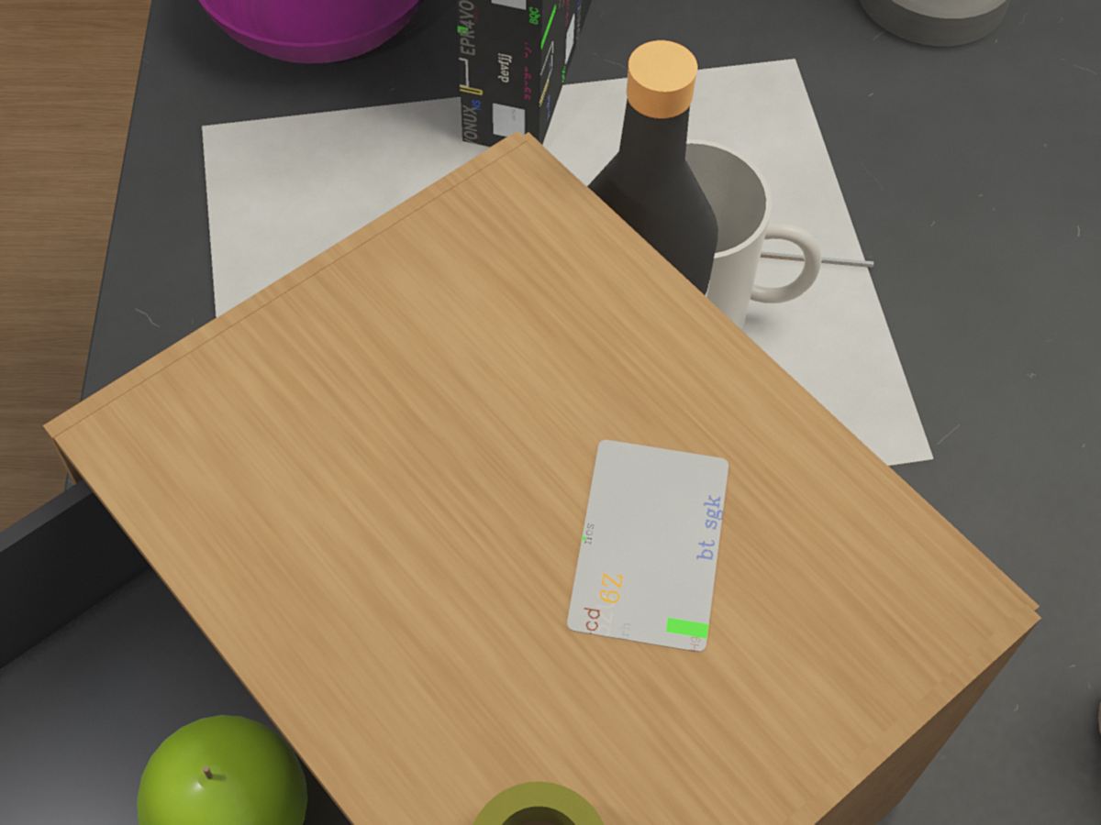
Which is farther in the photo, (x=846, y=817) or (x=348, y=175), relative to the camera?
(x=348, y=175)

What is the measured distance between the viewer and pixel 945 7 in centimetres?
105.8

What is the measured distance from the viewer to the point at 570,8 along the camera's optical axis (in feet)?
3.306

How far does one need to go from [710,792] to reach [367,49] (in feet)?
2.104

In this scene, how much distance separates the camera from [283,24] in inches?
42.41

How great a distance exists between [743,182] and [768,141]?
14.9 centimetres

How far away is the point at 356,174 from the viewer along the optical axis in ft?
3.314

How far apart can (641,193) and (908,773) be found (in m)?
0.295

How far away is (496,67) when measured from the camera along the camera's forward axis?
956mm

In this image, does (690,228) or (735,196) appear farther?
(735,196)

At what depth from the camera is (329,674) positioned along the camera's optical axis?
570 millimetres

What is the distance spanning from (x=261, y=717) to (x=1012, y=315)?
1.806 feet

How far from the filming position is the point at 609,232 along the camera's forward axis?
0.681m

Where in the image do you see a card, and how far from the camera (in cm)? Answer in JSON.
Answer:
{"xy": [650, 546], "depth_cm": 60.0}

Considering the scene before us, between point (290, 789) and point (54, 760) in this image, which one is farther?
point (54, 760)

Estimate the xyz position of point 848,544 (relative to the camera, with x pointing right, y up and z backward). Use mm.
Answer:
(119, -53, -603)

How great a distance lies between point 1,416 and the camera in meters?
1.608

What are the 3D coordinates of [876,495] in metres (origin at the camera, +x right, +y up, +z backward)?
(0.133, -0.034, -0.615)
